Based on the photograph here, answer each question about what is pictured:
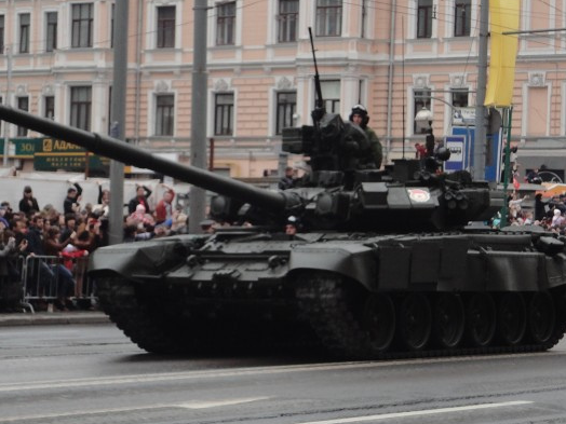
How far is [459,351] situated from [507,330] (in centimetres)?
124

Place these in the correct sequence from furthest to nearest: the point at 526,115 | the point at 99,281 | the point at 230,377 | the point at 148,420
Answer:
the point at 526,115 > the point at 99,281 > the point at 230,377 > the point at 148,420

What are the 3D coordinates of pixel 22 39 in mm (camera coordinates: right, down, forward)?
(-10518, -6968, 69534)

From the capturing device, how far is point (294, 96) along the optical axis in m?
63.4

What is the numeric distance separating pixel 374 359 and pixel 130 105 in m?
50.2

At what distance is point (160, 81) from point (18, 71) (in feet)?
21.9

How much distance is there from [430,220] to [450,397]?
515 centimetres

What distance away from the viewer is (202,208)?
2776 cm

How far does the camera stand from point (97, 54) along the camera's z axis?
66.8 metres

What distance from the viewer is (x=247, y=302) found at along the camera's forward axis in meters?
18.2

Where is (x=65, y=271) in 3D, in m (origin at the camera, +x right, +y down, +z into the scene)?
(-3.42, 0.93, 27.15)

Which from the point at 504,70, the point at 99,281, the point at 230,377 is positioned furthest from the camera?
the point at 504,70

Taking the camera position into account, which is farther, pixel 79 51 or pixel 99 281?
pixel 79 51

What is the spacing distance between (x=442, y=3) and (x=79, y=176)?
71.5 ft

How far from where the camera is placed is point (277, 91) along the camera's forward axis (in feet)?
209

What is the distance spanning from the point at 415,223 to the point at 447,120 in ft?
136

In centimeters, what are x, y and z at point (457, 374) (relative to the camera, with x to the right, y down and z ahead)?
(173, 162, 1730)

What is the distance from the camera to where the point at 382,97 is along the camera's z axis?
2449 inches

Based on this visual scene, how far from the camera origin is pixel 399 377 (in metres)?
16.8

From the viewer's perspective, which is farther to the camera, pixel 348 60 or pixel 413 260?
pixel 348 60

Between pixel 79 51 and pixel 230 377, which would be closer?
pixel 230 377

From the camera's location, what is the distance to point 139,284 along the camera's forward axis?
62.6ft

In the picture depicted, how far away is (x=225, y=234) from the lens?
19.6 m
